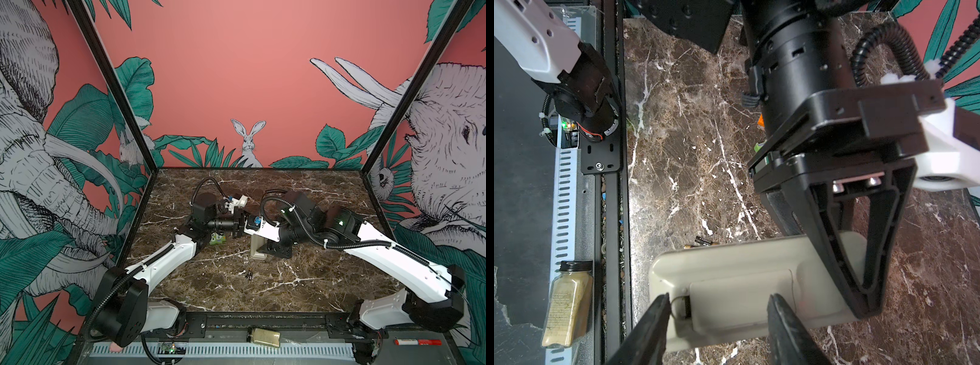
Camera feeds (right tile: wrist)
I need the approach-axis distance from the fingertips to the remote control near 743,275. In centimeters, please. 1.7 cm
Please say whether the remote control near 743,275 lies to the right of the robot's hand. yep
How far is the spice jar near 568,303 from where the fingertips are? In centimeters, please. 30.5 cm
